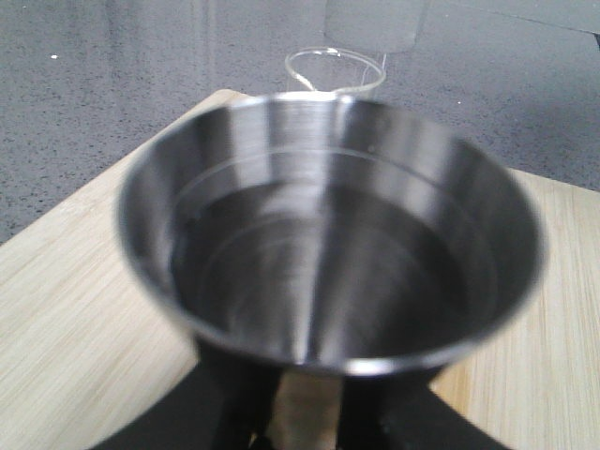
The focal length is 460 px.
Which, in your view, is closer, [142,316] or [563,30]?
[142,316]

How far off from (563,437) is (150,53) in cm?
39.9

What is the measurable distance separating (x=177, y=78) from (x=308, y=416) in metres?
0.35

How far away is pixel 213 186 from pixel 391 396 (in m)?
0.07

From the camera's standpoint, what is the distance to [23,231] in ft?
0.66

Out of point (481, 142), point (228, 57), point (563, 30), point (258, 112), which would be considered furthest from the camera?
point (563, 30)

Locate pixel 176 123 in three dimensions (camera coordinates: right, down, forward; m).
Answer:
(-0.082, -0.055, 0.306)

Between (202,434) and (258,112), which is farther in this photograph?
(258,112)

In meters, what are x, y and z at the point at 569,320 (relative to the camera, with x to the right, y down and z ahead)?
(0.113, 0.048, 0.196)

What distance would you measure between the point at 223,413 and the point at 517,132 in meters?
0.37

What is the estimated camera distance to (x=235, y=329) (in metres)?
0.12

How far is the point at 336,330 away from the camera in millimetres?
129

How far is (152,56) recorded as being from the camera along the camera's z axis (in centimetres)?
40.8

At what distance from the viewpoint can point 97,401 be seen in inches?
5.79

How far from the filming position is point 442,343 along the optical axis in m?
0.11

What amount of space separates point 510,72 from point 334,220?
0.43m

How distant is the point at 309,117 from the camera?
0.12 metres

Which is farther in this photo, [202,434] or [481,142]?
[481,142]

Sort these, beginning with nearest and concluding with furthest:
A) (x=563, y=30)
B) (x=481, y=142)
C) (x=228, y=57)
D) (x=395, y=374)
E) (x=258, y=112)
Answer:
(x=395, y=374), (x=258, y=112), (x=481, y=142), (x=228, y=57), (x=563, y=30)

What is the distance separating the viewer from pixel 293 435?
0.08 m

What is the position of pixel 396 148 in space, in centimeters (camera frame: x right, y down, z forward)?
(2.5, -1.5, 11.9)

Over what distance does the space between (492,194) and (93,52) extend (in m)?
0.39

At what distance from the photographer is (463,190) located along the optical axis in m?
0.11
